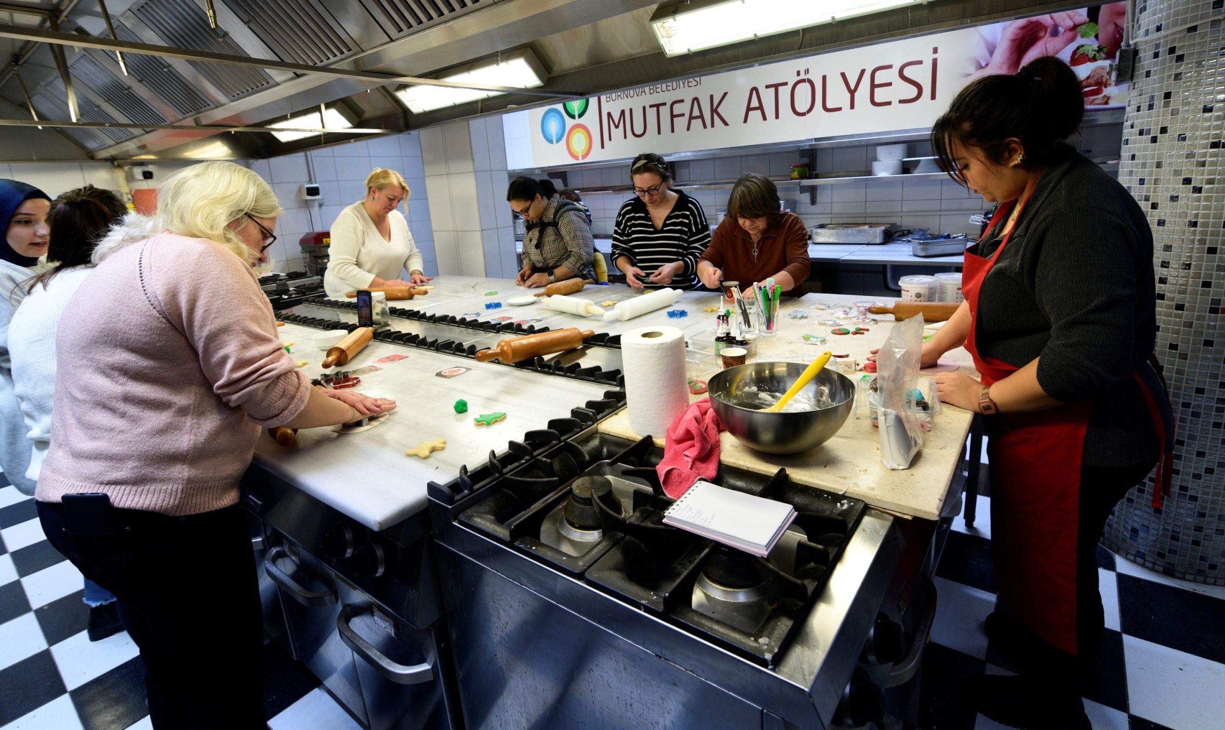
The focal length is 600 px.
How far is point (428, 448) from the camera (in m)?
1.405
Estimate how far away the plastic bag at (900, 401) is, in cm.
115.3
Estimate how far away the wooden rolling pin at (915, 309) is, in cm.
210.5
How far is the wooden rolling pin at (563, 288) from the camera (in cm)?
318.9
